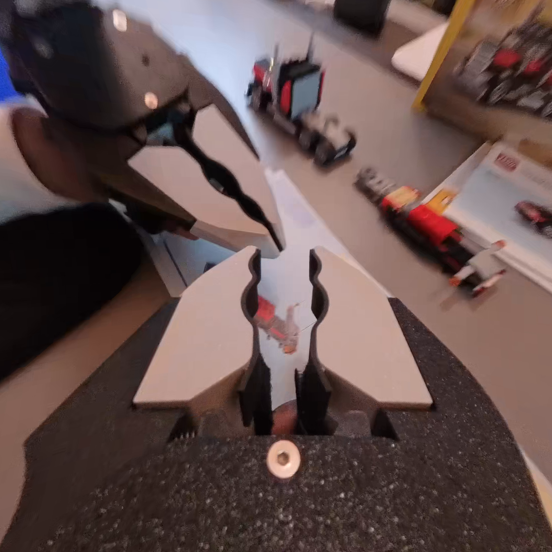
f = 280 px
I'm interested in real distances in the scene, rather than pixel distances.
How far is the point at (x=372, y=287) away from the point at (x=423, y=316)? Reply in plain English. The distance of the point at (x=372, y=287) from the point at (x=423, y=316) is about 12.2 centimetres.
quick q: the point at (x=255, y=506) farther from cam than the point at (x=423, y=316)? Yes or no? No
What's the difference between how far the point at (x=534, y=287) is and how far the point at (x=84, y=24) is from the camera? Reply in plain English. How much farther the point at (x=534, y=287) is than the point at (x=84, y=24) from the camera: 7.7 centimetres.
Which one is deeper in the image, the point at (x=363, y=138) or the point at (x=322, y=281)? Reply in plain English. Between the point at (x=322, y=281) and the point at (x=363, y=138), the object deeper in the scene is the point at (x=363, y=138).
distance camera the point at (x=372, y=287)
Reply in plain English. From where the picture was taken, the point at (x=372, y=287) is about 9.9 centimetres away.
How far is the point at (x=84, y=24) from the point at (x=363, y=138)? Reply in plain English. The estimated distance from the point at (x=363, y=138) to the point at (x=84, y=24) is 23.8 centimetres.
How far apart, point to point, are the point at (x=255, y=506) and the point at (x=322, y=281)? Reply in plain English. As the crow flies, the point at (x=255, y=506) to the point at (x=322, y=281) is 6.9 centimetres.
